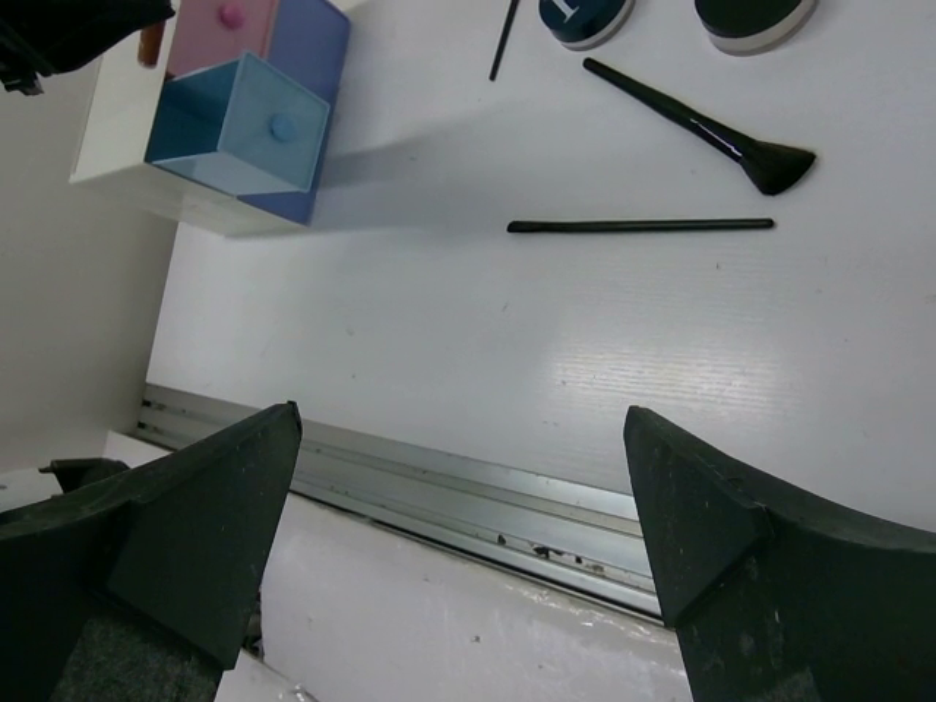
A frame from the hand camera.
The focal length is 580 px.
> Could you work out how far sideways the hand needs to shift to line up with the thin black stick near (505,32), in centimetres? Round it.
right: 2
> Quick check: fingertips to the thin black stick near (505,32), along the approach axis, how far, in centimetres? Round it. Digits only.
40
